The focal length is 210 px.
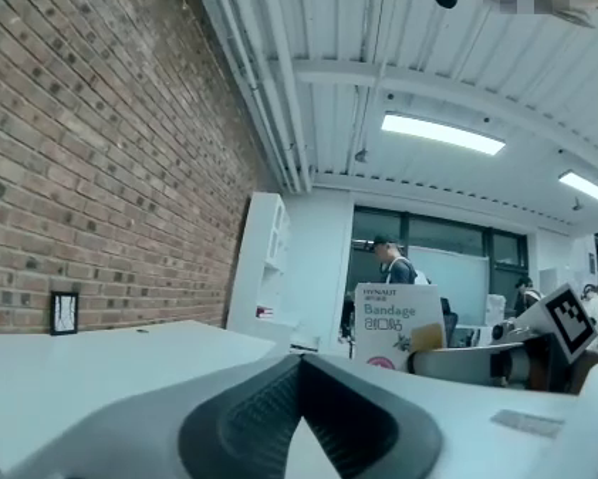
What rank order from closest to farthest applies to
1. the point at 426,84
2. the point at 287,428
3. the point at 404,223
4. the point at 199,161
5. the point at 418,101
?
1. the point at 287,428
2. the point at 199,161
3. the point at 426,84
4. the point at 418,101
5. the point at 404,223

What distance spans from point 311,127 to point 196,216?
1.88 metres

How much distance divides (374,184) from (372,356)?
137.43 inches

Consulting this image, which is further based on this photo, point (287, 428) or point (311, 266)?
point (311, 266)

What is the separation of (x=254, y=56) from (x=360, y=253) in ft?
9.63

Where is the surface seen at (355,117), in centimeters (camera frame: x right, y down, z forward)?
(63.1, -136.8, 217.9)

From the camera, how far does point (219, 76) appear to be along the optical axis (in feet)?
4.17

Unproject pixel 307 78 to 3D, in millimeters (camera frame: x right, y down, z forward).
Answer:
(74, -1374, 1596)

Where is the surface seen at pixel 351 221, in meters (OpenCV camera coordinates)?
(0.815, -0.290, 3.260)

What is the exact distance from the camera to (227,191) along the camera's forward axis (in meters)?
1.70

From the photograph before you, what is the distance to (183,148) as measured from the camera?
1097 mm

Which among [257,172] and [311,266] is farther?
[311,266]

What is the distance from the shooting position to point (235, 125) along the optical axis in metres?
1.65

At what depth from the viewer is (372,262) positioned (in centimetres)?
334.7

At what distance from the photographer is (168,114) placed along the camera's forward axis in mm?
919

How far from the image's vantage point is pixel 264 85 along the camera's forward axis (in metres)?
1.51

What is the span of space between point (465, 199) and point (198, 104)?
4.01 metres

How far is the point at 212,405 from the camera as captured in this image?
5.7 centimetres

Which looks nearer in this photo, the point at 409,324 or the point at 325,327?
the point at 409,324

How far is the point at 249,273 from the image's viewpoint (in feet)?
6.10

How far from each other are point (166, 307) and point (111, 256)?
0.49m

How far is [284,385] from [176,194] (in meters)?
1.27

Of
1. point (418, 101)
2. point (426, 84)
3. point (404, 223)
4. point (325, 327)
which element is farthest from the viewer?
point (404, 223)
